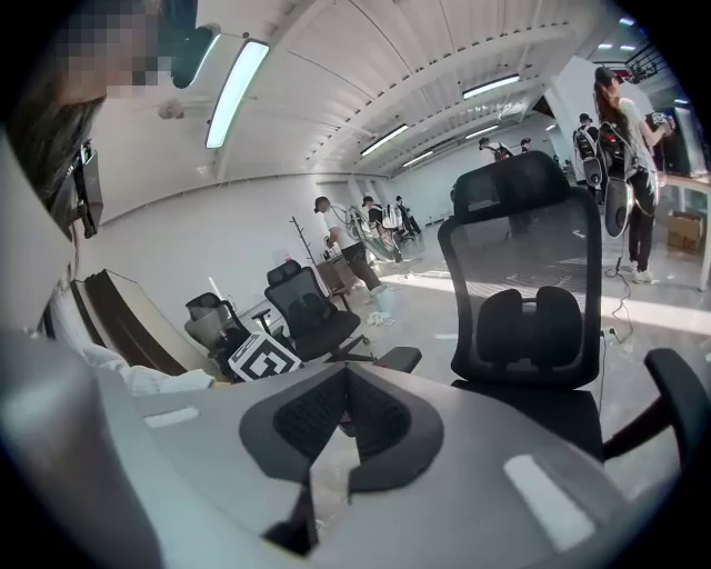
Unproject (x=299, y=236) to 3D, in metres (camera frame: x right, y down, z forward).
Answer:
(-1.015, -0.855, 3.134)

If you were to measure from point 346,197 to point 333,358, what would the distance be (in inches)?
168.12

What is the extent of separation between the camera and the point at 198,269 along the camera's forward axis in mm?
1887

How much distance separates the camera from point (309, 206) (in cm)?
345.9

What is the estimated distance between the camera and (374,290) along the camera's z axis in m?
2.18

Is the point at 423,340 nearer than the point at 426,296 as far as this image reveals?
Yes

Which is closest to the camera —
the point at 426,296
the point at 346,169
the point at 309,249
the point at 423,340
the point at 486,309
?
the point at 486,309

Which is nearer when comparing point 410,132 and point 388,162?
point 410,132

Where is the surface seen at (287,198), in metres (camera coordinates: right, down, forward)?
(-1.300, -1.651, 3.079)

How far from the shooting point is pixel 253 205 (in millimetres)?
2587

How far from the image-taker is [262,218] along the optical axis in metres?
2.68

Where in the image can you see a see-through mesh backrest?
[534,250]

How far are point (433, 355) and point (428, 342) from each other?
0.15 meters

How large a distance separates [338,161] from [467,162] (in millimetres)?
3942

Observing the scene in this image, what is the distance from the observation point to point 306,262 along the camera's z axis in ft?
10.22

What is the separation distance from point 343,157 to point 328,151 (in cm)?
94.1

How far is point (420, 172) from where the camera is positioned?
4.71m

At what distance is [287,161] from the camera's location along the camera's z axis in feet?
9.46
